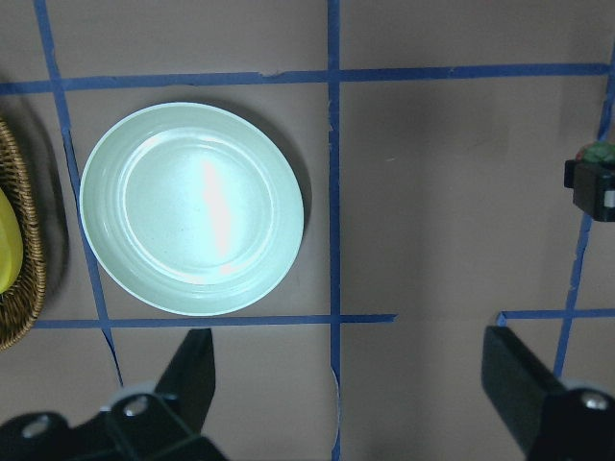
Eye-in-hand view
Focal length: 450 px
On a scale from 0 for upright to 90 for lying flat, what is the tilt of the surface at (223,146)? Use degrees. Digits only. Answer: 77
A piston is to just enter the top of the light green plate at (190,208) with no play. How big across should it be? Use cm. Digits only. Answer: 18.7
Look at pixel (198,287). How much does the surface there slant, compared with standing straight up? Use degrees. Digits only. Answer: 73
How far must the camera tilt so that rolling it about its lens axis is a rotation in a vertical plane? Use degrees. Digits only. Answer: 70
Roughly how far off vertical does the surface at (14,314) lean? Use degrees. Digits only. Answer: 51
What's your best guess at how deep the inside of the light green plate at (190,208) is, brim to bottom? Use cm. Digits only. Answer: 1.7
